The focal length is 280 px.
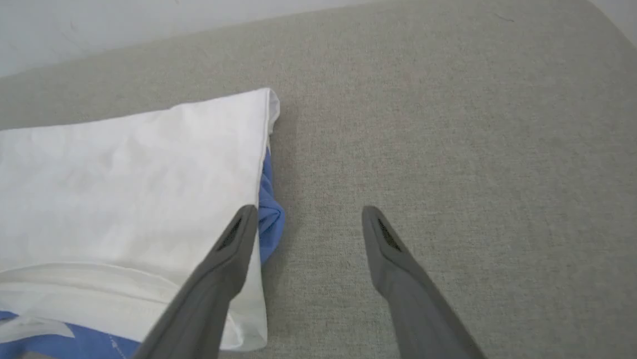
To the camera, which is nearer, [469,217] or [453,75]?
[469,217]

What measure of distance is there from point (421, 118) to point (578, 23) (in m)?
0.221

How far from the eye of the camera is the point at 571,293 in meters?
0.156

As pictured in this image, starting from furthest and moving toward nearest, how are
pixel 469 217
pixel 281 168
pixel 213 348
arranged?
1. pixel 281 168
2. pixel 469 217
3. pixel 213 348

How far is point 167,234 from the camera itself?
7.28 inches

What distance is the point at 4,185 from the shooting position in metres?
0.242

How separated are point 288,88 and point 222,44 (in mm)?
131

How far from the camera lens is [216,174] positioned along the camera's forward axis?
0.197 metres

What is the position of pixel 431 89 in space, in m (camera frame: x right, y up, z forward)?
(0.098, 0.078, 0.240)

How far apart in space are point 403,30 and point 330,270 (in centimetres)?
25.9

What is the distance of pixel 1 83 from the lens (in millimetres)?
390

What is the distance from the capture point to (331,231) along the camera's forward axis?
0.620ft

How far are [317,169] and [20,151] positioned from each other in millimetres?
312

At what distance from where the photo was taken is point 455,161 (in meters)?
0.202

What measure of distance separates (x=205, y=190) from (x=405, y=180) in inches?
5.61

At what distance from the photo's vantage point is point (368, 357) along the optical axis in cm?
15.6

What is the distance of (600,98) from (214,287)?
0.310 m

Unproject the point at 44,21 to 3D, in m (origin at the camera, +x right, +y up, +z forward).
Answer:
(-0.518, 0.299, 0.474)

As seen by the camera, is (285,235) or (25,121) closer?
(285,235)

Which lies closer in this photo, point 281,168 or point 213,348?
point 213,348

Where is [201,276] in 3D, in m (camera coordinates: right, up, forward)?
(-0.032, -0.027, 0.074)

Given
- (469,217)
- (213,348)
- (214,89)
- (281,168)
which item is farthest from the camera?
(214,89)

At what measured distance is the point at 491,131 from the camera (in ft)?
0.694
